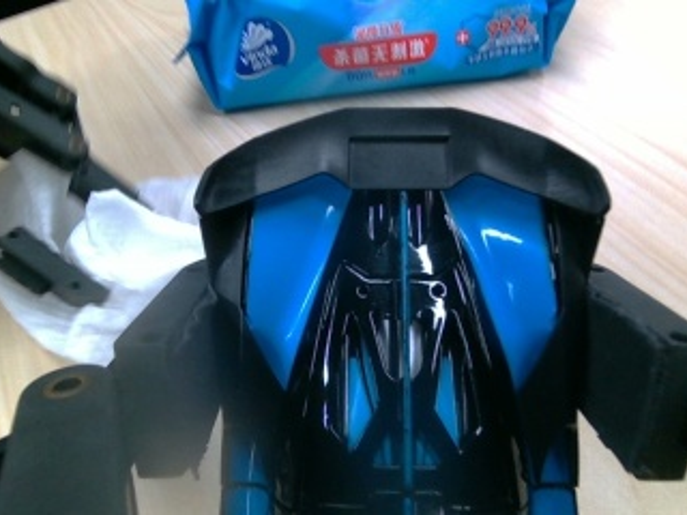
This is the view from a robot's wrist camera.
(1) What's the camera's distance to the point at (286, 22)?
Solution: ~22.6 centimetres
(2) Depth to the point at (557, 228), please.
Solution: ~7.7 centimetres
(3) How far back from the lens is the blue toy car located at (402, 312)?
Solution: ~7.8 centimetres
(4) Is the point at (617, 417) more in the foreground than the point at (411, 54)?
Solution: yes
